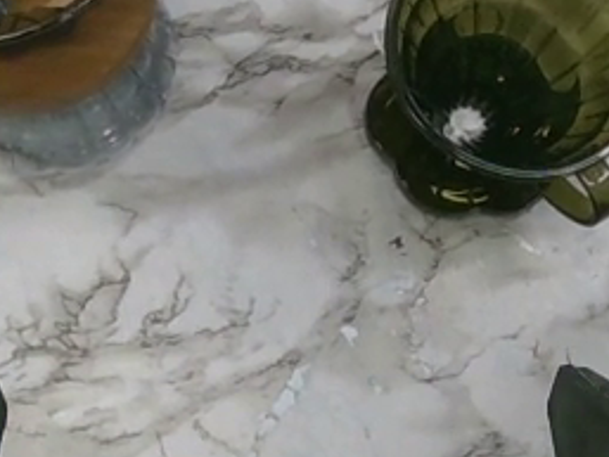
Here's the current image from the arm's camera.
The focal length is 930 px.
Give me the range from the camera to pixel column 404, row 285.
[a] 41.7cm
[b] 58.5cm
[a]
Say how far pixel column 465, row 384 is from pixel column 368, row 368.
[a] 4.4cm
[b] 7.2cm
[a]
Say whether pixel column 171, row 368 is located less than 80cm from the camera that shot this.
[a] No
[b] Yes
[b]
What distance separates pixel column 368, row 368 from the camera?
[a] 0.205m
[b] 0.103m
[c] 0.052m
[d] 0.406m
[d]
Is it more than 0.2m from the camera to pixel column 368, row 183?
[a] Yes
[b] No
[a]
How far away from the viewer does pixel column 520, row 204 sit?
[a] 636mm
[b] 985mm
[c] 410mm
[c]
